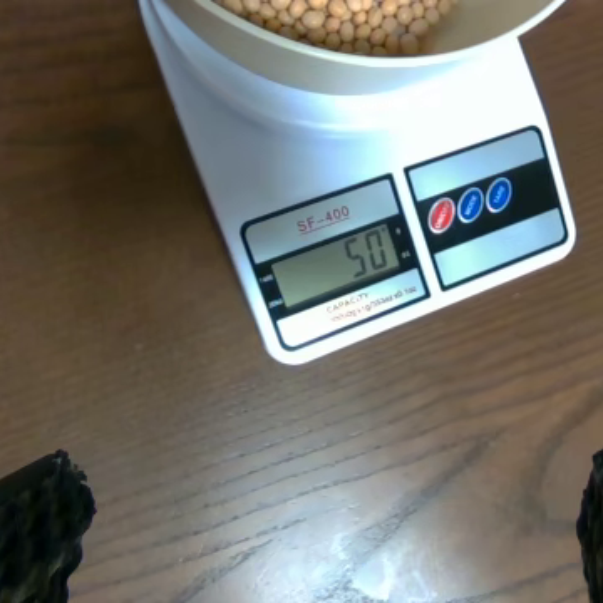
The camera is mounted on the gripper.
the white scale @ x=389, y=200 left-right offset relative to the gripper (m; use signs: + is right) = +0.02
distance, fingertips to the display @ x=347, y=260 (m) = 0.14
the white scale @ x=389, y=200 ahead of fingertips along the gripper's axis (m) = 0.15
